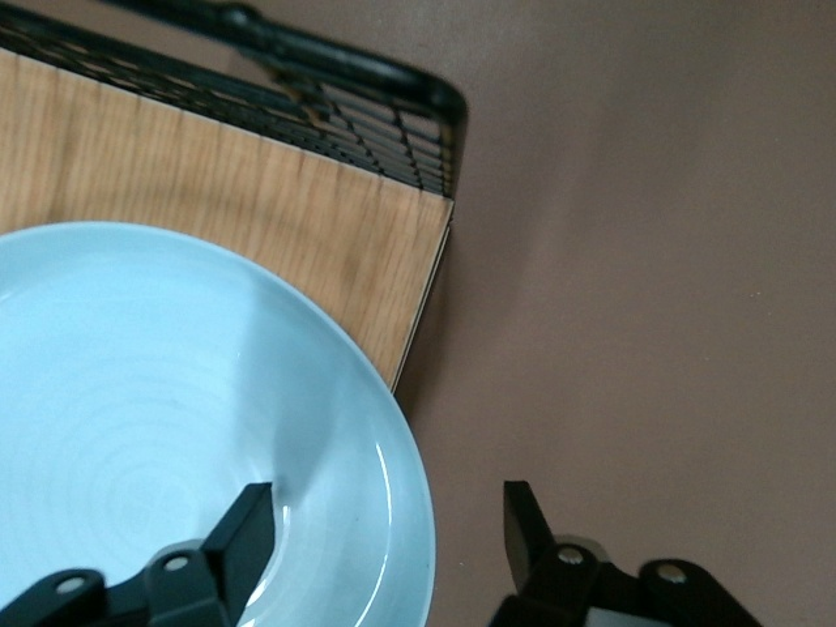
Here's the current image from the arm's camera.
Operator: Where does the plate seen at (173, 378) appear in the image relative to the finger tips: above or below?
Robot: above
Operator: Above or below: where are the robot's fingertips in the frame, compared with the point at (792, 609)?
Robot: above
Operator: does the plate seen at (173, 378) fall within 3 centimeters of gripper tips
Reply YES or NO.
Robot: NO
